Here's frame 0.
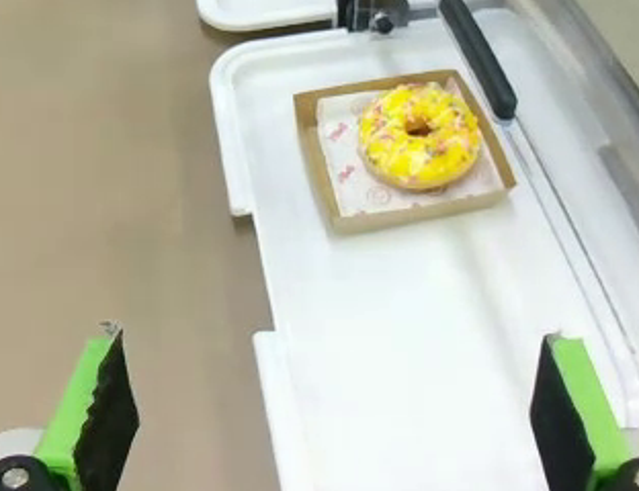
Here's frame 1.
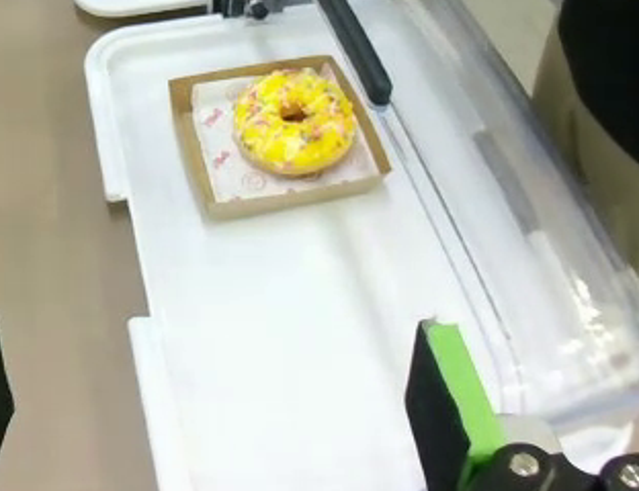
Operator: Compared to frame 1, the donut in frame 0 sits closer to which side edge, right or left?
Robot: Right.
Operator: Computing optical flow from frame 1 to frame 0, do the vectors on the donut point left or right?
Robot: Right.
